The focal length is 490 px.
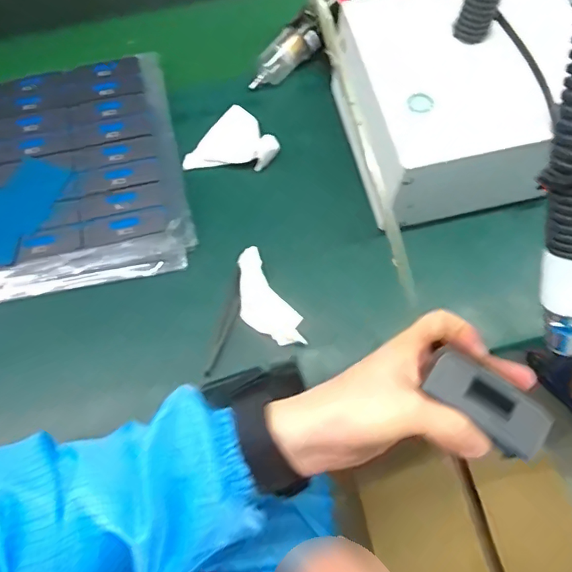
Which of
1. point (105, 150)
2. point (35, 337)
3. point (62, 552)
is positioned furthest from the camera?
point (105, 150)

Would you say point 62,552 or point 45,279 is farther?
point 45,279

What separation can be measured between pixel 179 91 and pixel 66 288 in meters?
0.23

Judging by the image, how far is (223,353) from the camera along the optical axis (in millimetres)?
400

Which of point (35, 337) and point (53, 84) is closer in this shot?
point (35, 337)

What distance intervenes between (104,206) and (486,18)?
35.1cm

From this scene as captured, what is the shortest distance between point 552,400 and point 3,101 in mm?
1117

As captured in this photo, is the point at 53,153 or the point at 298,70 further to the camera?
the point at 298,70

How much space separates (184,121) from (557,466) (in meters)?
1.05

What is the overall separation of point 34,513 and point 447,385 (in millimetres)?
239

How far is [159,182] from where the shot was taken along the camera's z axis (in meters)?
0.45

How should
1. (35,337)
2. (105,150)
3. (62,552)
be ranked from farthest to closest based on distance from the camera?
1. (105,150)
2. (35,337)
3. (62,552)

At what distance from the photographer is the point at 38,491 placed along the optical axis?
0.27 metres

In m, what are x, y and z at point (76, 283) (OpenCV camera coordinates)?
(-0.183, -0.002, 0.424)

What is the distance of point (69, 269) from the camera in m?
0.42

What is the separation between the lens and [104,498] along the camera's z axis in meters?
0.26

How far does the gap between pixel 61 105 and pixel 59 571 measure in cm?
40.6

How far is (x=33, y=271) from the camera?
16.60 inches

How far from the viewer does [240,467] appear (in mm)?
276

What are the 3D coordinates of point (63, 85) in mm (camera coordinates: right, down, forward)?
(-224, -202, 490)

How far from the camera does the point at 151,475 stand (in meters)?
0.27

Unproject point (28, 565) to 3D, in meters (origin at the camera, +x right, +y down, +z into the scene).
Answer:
(-0.139, 0.151, 0.262)

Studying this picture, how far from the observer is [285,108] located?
0.49 meters
